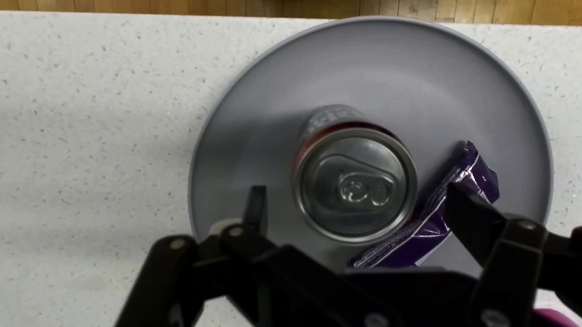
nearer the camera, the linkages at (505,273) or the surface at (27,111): The linkages at (505,273).
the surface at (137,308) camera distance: 80 millimeters.
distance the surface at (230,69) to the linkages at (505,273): 204 millimeters.
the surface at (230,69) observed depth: 235 millimeters.
